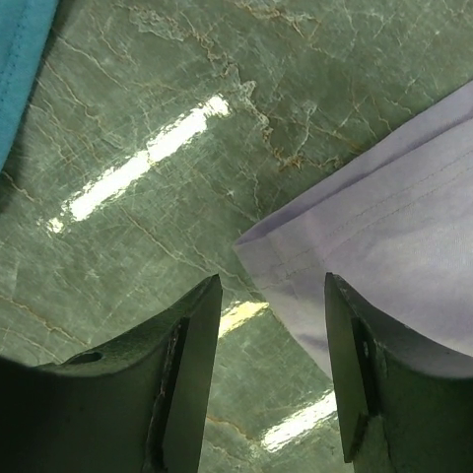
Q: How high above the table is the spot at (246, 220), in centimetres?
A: It's 0.0 cm up.
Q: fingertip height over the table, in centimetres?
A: The drop is 2.0 cm.
